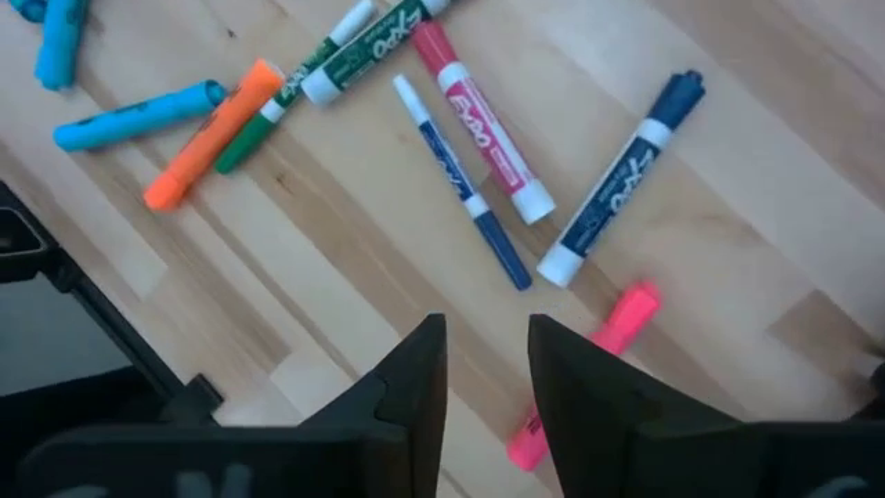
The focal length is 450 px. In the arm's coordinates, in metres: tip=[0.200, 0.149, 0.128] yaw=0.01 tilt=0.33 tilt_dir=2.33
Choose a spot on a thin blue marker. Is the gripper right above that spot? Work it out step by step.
Thin blue marker: at (490, 227)
Spot straight below the gripper: (521, 257)
Error right in the picture: about -0.017 m
Error up in the picture: about 0.015 m
Picture right, in the arm's axes = (cos(yaw), sin(yaw)) = (cos(0.01), sin(0.01)) = (1.000, 0.010)
Picture up, in the arm's axes = (-sin(yaw), cos(yaw)) = (-0.010, 1.000)
Move = error right * picture right + error up * picture up = -0.017 * (1.000, 0.010) + 0.015 * (-0.010, 1.000) = (-0.017, 0.015) m
Goal = tip + move = (0.200, 0.149) + (-0.017, 0.015) = (0.183, 0.164) m
Distance to move = sqrt((-0.017)^2 + 0.015^2) = 0.023 m
Lined up (within 0.02 m)? 0.023 >= 0.02, so no
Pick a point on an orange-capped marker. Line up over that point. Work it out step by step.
Orange-capped marker: at (263, 80)
Spot straight below the gripper: (521, 257)
Error right in the picture: about -0.148 m
Error up in the picture: about 0.097 m
Picture right, in the arm's axes = (cos(yaw), sin(yaw)) = (cos(0.01), sin(0.01)) = (1.000, 0.010)
Picture up, in the arm's axes = (-sin(yaw), cos(yaw)) = (-0.010, 1.000)
Move = error right * picture right + error up * picture up = -0.148 * (1.000, 0.010) + 0.097 * (-0.010, 1.000) = (-0.149, 0.096) m
Goal = tip + move = (0.200, 0.149) + (-0.149, 0.096) = (0.051, 0.245) m
Distance to move = sqrt((-0.149)^2 + 0.096^2) = 0.177 m
Lined up already (within 0.02 m)? 0.177 >= 0.02, so no
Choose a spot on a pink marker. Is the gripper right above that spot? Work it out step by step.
Pink marker: at (517, 180)
Spot straight below the gripper: (521, 257)
Error right in the picture: about -0.003 m
Error up in the picture: about 0.040 m
Picture right, in the arm's axes = (cos(yaw), sin(yaw)) = (cos(0.01), sin(0.01)) = (1.000, 0.010)
Picture up, in the arm's axes = (-sin(yaw), cos(yaw)) = (-0.010, 1.000)
Move = error right * picture right + error up * picture up = -0.003 * (1.000, 0.010) + 0.040 * (-0.010, 1.000) = (-0.003, 0.040) m
Goal = tip + move = (0.200, 0.149) + (-0.003, 0.040) = (0.197, 0.189) m
Distance to move = sqrt((-0.003)^2 + 0.040^2) = 0.040 m
Lined up (within 0.02 m)? 0.040 >= 0.02, so no
